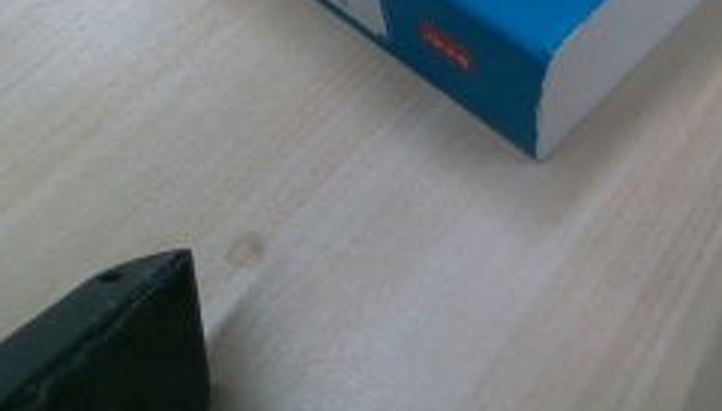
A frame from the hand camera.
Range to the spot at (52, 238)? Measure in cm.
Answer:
Somewhere near 11.8 cm.
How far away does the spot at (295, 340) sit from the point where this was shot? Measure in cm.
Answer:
Maybe 10.3 cm.
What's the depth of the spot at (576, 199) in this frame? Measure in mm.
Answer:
Looks like 109 mm.
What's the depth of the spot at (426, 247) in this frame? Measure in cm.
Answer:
Maybe 10.8 cm.
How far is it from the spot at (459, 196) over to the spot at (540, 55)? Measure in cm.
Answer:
Estimated: 3.0 cm.
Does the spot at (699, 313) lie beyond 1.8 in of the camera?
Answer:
Yes
